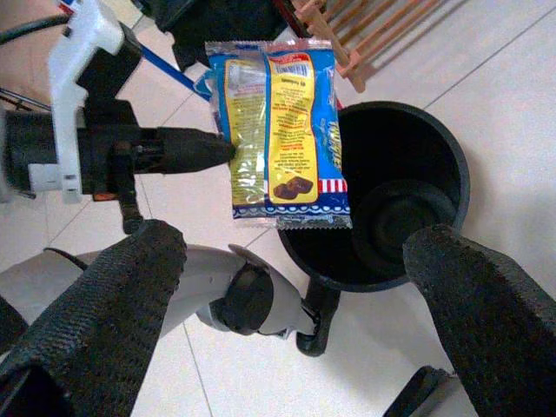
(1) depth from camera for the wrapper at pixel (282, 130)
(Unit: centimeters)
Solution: 27.3
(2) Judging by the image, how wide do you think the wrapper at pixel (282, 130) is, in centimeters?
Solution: 9.0
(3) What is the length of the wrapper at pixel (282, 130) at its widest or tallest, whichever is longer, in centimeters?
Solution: 14.7
